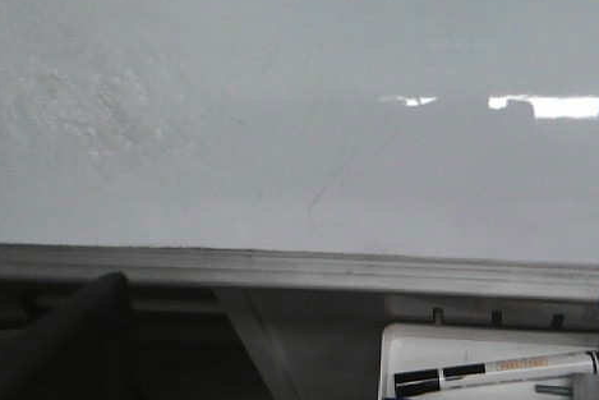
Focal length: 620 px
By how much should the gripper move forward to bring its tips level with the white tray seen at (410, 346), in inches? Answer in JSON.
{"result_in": 10.2}
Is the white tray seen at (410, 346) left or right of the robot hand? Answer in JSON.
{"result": "right"}
